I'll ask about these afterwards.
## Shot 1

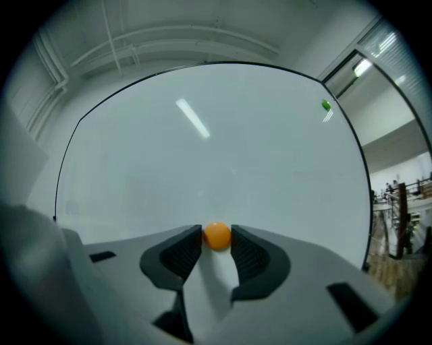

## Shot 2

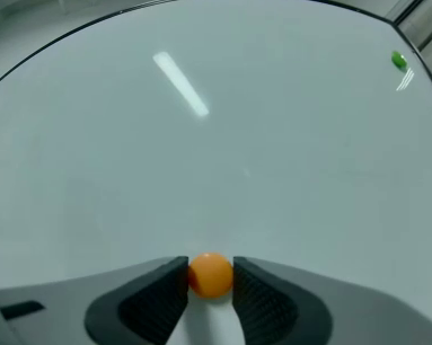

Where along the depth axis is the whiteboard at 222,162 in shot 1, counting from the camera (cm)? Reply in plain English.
12.8 cm from the camera.

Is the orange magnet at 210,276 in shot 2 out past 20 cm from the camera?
No.

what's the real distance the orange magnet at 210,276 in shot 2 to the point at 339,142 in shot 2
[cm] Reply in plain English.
The distance is about 14.0 cm.

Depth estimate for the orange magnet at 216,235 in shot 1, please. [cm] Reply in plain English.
Roughly 11.0 cm.

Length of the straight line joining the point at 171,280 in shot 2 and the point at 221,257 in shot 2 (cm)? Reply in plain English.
Estimated: 3.7 cm.

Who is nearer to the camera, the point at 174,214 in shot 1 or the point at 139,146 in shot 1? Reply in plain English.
It's the point at 174,214 in shot 1.

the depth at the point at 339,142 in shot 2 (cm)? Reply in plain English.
Roughly 11.9 cm.

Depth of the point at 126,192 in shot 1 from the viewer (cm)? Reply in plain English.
About 12.4 cm from the camera.

